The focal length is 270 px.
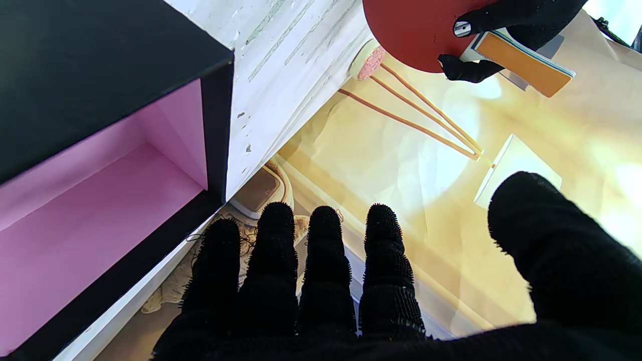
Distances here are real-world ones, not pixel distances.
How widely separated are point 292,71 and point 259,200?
0.29 meters

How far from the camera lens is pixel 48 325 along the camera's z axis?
136mm

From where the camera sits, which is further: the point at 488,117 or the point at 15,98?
the point at 488,117

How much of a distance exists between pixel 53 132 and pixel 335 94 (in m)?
0.63

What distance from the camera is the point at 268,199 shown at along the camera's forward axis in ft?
1.81

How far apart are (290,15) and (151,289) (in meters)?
0.48

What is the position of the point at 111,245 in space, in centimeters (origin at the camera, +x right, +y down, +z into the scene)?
(-12.4, 3.9, 16.2)

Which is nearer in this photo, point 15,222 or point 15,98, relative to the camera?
point 15,98

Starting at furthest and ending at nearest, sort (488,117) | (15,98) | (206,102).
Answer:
1. (488,117)
2. (206,102)
3. (15,98)

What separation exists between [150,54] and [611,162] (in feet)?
3.37

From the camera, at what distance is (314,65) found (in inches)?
15.41

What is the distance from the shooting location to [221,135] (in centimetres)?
13.2

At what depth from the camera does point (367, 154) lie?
0.61 metres

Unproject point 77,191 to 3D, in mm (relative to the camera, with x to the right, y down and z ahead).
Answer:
(-151, 7, 170)

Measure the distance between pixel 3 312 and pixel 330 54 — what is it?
0.42 metres

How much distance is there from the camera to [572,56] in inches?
33.02

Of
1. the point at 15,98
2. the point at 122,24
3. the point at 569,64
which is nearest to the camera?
the point at 15,98

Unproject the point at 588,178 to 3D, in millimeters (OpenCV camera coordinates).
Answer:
(671, -5, 673)

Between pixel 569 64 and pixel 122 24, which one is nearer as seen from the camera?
pixel 122 24

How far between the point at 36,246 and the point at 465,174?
27.13 inches

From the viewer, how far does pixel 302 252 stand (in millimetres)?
528

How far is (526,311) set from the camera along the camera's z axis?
540mm

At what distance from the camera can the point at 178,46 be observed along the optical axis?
88mm
